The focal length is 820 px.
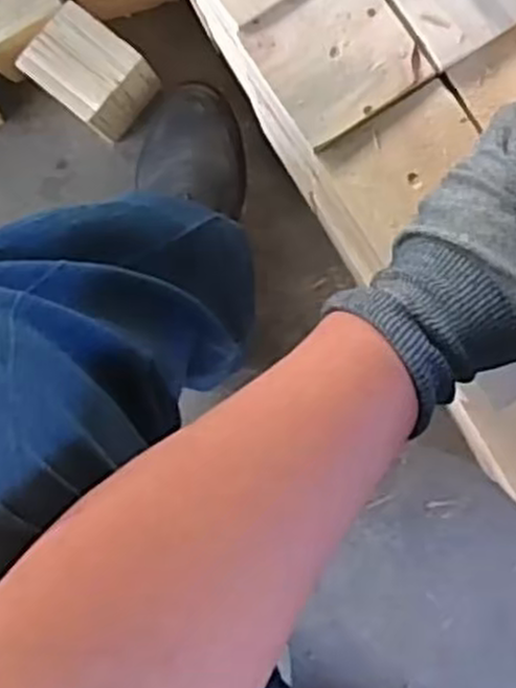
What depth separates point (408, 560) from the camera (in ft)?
2.551

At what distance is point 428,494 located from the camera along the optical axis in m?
0.771

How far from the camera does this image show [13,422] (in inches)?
12.41

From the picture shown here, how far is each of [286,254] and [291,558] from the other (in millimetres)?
494

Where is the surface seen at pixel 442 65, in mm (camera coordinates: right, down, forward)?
(111, -167, 472)

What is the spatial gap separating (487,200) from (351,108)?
0.425 ft

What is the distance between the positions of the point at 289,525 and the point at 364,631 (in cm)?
51.0

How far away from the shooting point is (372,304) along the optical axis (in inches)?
14.81

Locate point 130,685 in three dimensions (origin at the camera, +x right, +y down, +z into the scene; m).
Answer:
(-0.037, 0.098, 0.265)

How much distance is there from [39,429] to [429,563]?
0.534m

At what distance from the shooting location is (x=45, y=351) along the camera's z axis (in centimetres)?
34.5

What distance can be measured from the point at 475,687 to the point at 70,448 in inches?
22.65

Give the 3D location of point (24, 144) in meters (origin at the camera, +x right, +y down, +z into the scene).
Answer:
(-0.241, -0.207, 0.836)

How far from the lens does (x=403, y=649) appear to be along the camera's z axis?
783 mm

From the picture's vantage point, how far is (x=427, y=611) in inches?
30.68

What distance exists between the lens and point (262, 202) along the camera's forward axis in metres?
0.783

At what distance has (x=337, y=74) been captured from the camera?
0.476m
